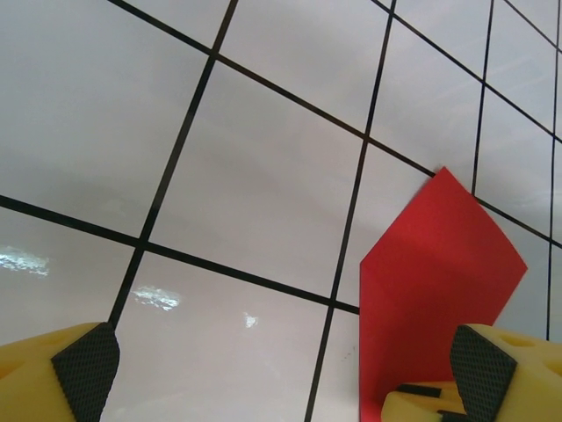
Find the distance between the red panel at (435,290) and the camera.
21.8 centimeters

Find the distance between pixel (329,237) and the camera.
18.9 centimeters

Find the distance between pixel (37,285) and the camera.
12.8 centimeters

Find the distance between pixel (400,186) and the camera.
21.8 centimeters

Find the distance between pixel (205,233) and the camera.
15.9 centimeters

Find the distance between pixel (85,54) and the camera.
14.7 centimeters

